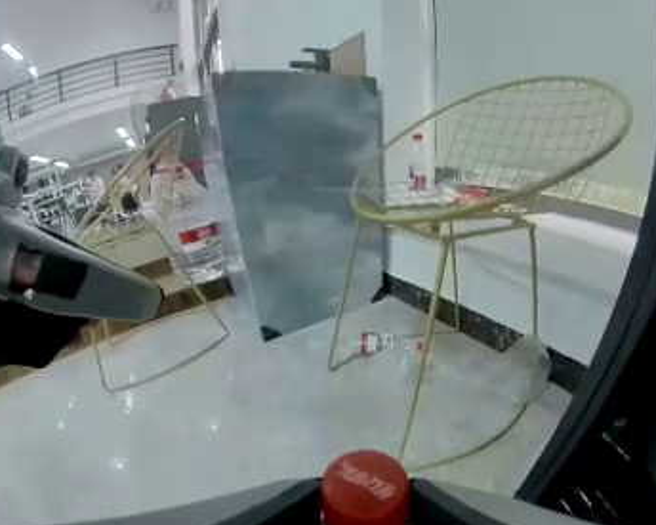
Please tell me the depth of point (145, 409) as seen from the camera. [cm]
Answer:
Estimated at 69.8 cm.
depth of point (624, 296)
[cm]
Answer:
The depth is 17.7 cm.
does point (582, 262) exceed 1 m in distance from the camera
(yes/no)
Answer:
No.
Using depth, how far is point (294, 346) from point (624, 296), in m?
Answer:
I get 0.855 m.
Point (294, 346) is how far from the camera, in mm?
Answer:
Close to 910 mm.
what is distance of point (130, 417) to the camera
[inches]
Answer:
Looks like 26.5 in.
